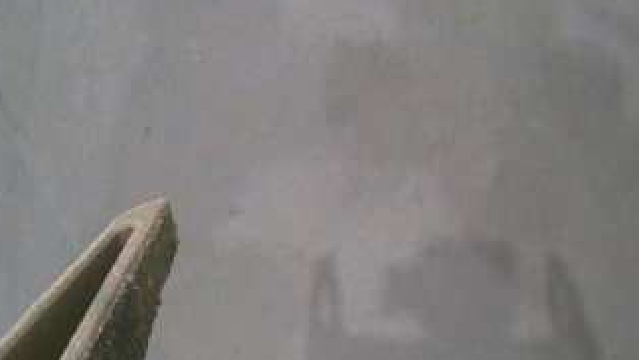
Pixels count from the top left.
Is the camera more than 18 inches away from the spot at pixel (174, 85)?
Answer: No.
Depth of the spot at pixel (575, 237) from the viewer, in inches? A rough figure will do. Tell me briefly.
Answer: Approximately 11 inches.
What's the z-distance of the spot at pixel (409, 81) from the camera, in inches? A rough figure will do. Tell me briefly.
Answer: Looks like 12 inches.
